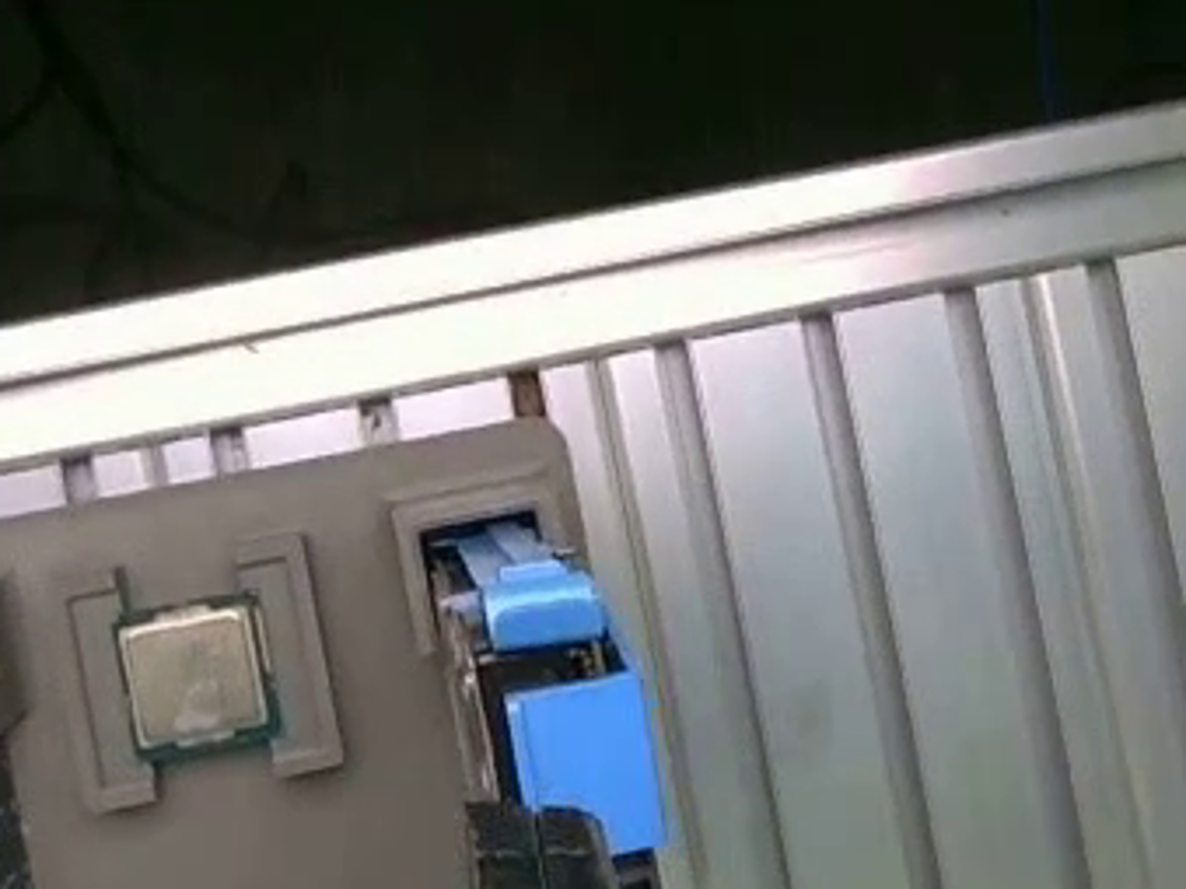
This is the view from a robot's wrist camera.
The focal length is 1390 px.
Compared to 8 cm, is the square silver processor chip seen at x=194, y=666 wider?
No.
